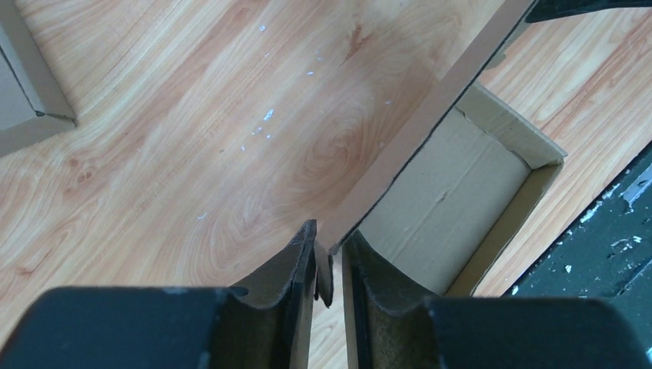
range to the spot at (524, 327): 0.031 metres
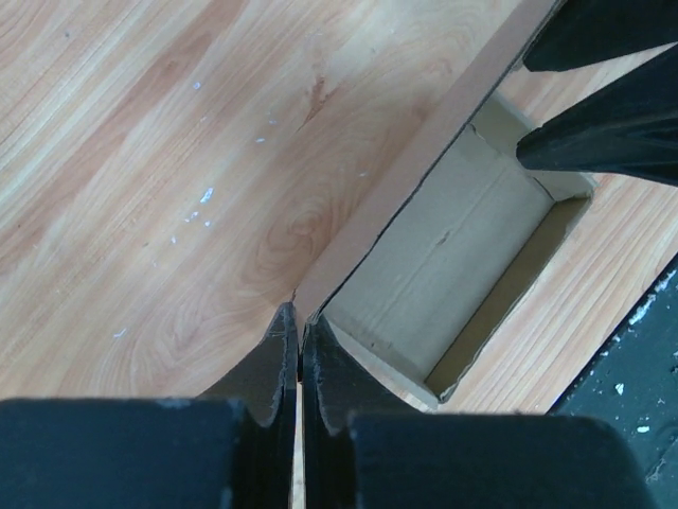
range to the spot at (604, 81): 0.258 metres
